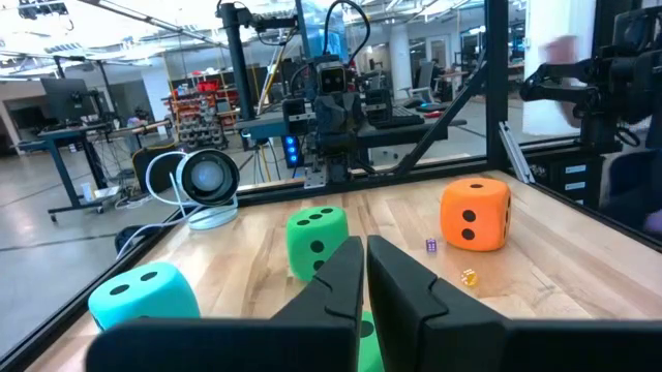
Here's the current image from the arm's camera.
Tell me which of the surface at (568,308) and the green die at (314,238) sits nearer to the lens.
The surface at (568,308) is closer to the camera.
